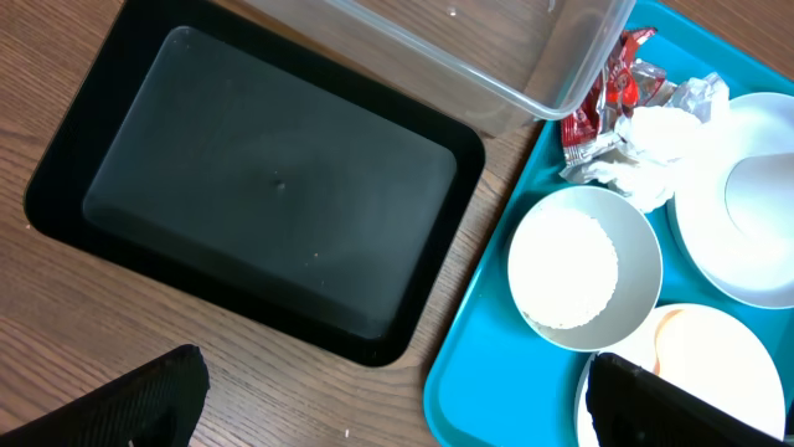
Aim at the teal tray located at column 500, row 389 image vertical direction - down
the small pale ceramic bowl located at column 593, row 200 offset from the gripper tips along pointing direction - 21.7 cm
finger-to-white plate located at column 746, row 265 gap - 40.8 cm
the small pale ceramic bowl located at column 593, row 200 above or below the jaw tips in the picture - above
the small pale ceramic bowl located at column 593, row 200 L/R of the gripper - right
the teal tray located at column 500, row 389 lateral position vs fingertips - right by 8.4 cm
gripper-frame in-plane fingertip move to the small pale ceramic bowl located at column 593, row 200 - right by 15.1 cm, then down by 4.7 cm
